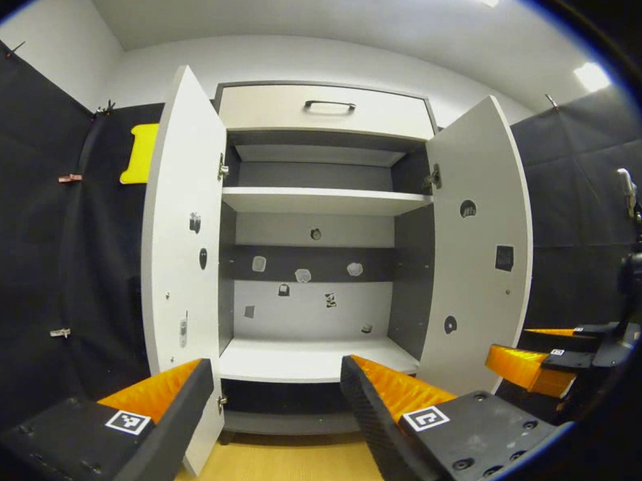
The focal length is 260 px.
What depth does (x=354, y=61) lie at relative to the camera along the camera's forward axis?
100.8cm

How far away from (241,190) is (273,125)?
17.8 cm

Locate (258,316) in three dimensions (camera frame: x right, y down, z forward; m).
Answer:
(-0.190, 0.276, 0.767)

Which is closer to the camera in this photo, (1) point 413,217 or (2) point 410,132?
(2) point 410,132

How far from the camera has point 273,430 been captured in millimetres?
470

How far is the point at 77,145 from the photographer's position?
0.633m

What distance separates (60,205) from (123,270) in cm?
40.8

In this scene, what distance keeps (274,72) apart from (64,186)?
43.16 inches

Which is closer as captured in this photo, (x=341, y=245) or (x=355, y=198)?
(x=355, y=198)

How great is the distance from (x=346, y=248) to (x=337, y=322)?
263mm

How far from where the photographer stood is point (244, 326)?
0.763 meters

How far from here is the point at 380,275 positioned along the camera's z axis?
31.01 inches

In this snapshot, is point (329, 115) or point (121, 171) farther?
point (121, 171)

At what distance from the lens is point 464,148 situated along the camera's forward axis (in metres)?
0.389

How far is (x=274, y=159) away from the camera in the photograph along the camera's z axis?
2.379ft

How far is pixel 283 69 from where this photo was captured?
97.3cm

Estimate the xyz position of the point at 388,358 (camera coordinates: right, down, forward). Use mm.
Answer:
(190, 348, 603)

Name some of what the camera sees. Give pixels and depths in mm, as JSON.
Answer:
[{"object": "shoe cabinet", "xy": [314, 269], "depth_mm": 781}]
